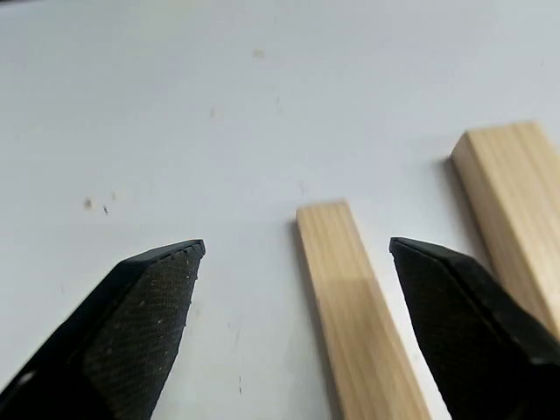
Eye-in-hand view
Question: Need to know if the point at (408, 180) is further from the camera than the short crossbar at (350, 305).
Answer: Yes

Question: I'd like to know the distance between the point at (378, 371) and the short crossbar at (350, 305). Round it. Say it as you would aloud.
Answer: Two centimetres

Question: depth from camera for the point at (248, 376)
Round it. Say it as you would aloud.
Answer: Nine centimetres

